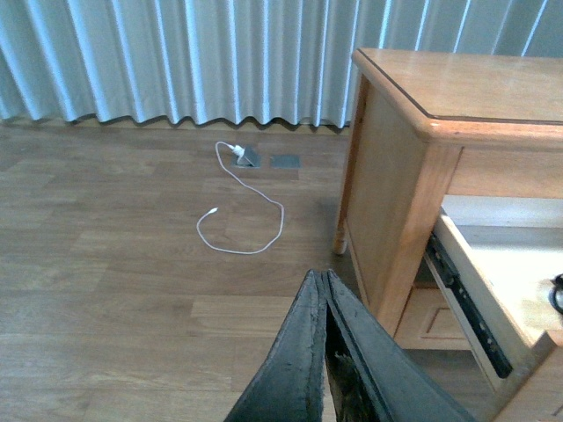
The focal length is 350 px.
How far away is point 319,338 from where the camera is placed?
0.237 feet

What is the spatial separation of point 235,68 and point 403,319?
1436 millimetres

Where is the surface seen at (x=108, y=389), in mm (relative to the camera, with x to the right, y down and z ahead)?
(-320, 322, 643)

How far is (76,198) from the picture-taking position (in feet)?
3.971

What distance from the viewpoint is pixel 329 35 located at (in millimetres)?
1603

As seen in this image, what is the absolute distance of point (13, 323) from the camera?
763mm

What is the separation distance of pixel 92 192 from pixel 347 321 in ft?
4.477

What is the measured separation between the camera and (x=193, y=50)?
1557 mm

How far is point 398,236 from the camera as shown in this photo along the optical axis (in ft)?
1.496

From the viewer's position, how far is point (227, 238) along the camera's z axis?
1.034 meters

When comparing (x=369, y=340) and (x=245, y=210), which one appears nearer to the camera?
(x=369, y=340)

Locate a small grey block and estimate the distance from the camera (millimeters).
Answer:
[246,157], 1492 millimeters

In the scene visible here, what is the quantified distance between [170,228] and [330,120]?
3.739ft

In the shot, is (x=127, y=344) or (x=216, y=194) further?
(x=216, y=194)

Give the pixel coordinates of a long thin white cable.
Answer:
[281,219]

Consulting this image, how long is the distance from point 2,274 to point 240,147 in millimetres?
951

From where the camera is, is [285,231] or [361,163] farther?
[285,231]

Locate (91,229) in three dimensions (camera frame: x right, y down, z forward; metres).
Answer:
(-0.577, 0.042, 1.059)

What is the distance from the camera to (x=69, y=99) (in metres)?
1.710
